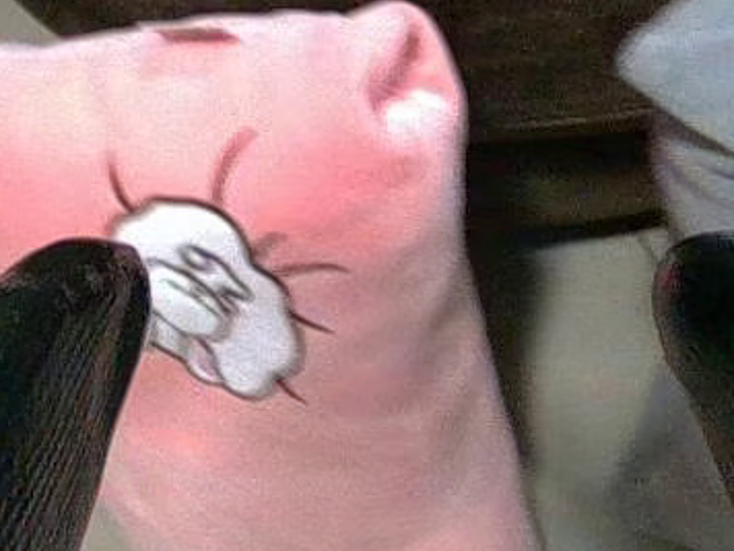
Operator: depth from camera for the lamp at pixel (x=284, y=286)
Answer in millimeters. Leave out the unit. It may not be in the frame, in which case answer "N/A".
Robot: N/A
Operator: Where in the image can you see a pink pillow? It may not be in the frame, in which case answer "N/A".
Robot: (x=238, y=384)
